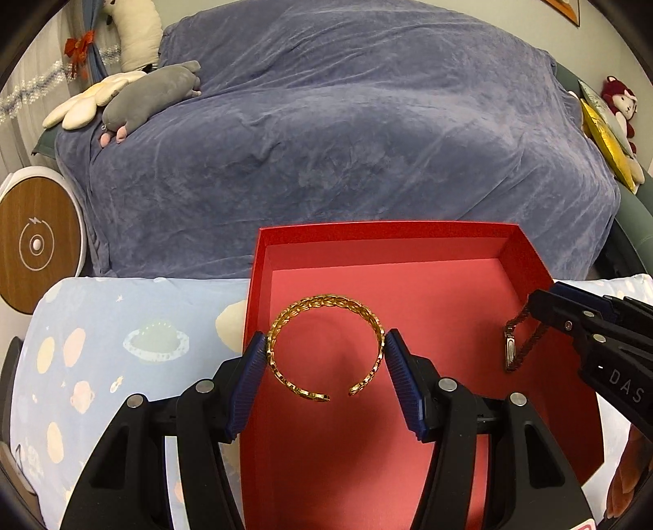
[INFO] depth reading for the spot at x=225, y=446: 12.9 cm
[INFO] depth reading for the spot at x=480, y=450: 12.0 cm
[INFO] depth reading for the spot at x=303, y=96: 59.0 cm
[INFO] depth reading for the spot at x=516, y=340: 17.2 cm
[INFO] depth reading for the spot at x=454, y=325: 18.6 cm
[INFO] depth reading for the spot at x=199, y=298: 20.3 cm
